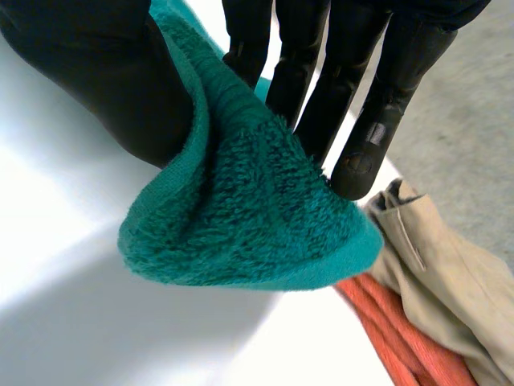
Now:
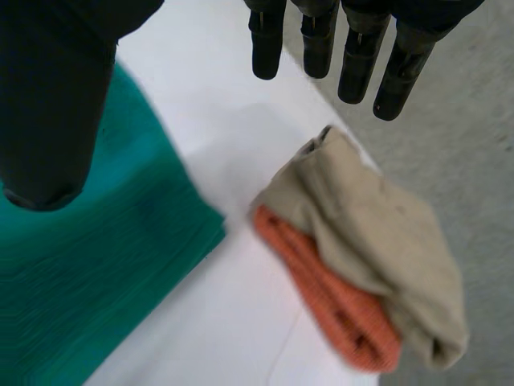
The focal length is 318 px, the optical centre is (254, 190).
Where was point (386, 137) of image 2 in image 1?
[439, 189]
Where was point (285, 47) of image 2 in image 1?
hidden
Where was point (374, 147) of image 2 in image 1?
hidden
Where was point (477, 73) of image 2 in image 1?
out of view
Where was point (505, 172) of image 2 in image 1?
out of view
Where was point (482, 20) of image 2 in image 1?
out of view
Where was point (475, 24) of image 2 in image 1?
out of view
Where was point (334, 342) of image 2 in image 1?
out of view
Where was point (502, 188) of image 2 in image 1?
out of view
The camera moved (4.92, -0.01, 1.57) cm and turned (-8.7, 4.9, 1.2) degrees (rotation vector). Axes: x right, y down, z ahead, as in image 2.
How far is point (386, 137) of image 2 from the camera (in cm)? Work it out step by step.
In image 1: (439, 189)
Lens distortion: small
Corrected for the turn = (439, 189) rotated by (8.7, -4.9, -1.2) degrees = (406, 138)
Parallax in x = 406 - 386 = 20 px
Pixels from centre = 406 - 254 = 152 px
Depth = (focal length * move right - pixels from centre * move ahead) / parallax = (318 * 4.92 - 152 * 1.57) / 20 = (1564.56 - 238.64) / 20 = 1325.92 / 20 = 66.3 cm
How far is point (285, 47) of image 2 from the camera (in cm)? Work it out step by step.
In image 1: hidden, so can't triangulate
Estimated depth: about 65.7 cm
